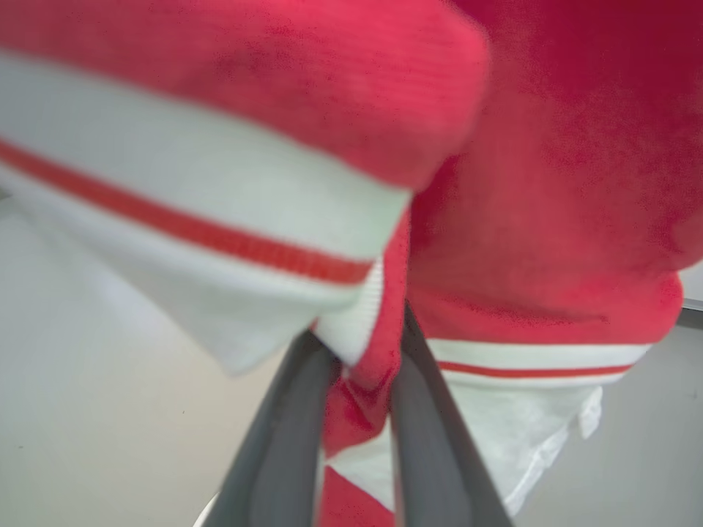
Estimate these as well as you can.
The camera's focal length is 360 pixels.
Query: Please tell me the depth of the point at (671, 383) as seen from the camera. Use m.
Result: 0.533 m.
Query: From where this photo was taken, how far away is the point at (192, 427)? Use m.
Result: 0.642 m.
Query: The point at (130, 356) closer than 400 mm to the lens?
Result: No.
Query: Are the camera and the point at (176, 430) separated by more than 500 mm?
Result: Yes.
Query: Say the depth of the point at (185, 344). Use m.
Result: 0.809 m.
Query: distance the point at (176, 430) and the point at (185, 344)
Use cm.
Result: 21.1 cm.
